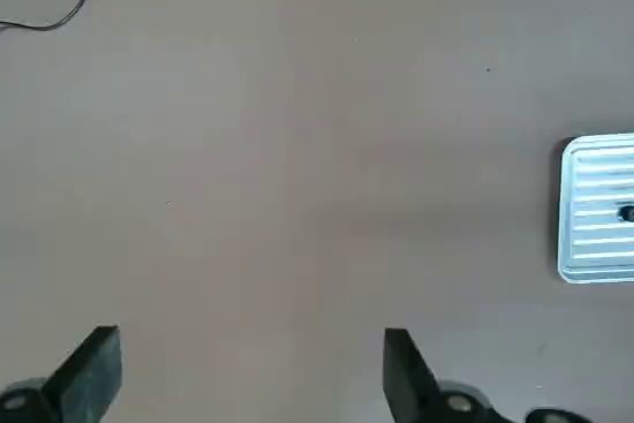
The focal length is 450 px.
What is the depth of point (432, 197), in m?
0.597
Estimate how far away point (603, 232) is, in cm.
59.5
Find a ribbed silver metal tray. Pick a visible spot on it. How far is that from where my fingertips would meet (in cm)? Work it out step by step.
Where the fingertips would meet: at (255, 334), depth ≈ 15.6 cm
Ribbed silver metal tray: at (603, 166), depth ≈ 58.0 cm
Forward = object depth - fingertip depth = 58.0 - 15.6 = 42.4 cm
Right of the fingertips ≈ 43.3 cm
Down from the fingertips ≈ -8.1 cm
Total distance = √(forward² + right² + down²) = √(42.4² + 43.3² + (-8.1)²) = 61.1 cm
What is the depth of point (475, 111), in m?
0.576
